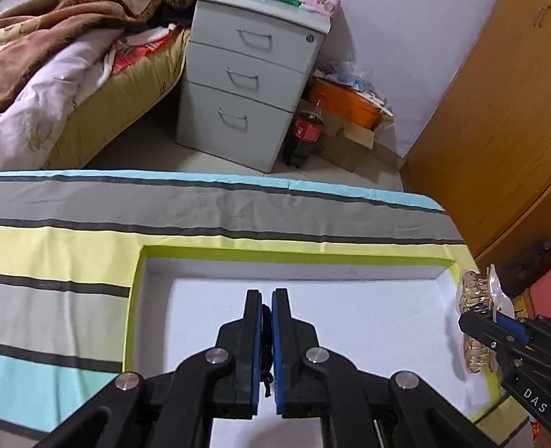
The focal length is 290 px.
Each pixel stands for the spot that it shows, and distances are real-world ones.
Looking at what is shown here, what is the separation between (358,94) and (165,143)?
0.786 m

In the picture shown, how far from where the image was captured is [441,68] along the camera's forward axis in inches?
40.08

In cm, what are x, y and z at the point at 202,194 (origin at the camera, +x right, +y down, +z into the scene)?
(-6.2, -2.5, 24.3)

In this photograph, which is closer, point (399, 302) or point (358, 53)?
point (399, 302)

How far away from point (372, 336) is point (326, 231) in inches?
4.09

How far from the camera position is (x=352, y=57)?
1.088 metres

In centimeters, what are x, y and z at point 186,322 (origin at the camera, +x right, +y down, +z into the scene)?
(-5.7, 6.3, 17.1)

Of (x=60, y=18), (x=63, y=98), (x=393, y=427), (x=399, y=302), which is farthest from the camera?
(x=60, y=18)

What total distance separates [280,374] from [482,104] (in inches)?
44.12

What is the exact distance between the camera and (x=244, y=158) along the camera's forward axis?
103.4 centimetres

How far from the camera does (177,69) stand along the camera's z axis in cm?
77.4

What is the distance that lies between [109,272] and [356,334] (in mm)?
185

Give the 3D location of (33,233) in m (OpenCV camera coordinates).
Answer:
(-0.188, 0.008, 0.167)

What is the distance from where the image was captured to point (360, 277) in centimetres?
23.3

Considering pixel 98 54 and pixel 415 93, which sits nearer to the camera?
pixel 98 54

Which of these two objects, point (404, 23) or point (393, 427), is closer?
point (393, 427)

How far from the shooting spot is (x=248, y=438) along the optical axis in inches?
5.36

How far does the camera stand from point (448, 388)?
7.56 inches

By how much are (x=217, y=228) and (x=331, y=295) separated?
104 mm

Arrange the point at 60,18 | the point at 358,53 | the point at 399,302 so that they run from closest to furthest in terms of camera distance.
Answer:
the point at 399,302 → the point at 60,18 → the point at 358,53

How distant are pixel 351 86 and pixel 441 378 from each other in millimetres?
1128

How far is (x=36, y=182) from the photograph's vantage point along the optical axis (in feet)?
0.634

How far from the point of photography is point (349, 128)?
107.6 cm
